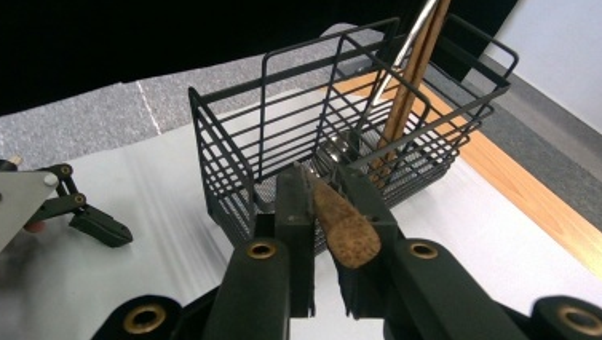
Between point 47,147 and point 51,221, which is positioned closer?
point 51,221

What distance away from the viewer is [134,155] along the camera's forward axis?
32.0cm

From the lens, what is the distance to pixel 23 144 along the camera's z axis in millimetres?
1084

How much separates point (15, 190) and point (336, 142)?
0.691ft

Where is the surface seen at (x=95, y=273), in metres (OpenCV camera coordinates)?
(-0.153, 0.077, 0.249)

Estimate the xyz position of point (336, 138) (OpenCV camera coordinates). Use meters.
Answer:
(0.029, -0.027, 0.296)

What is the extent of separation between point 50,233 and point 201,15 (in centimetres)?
95.2

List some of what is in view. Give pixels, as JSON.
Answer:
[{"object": "wooden-handled utensil", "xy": [342, 219]}, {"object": "black wire basket", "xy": [350, 128]}]

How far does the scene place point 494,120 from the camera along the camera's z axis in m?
1.487

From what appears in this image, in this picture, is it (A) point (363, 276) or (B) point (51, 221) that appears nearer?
(A) point (363, 276)

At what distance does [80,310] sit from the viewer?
232mm

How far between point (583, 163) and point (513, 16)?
0.669 m

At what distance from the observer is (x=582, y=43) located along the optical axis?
4.418 ft

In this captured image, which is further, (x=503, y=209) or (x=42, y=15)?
(x=42, y=15)

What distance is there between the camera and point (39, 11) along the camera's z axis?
0.813 m

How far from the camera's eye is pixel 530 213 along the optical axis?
0.370 meters

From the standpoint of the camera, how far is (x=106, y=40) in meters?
0.949

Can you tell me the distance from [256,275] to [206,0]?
113.1 centimetres
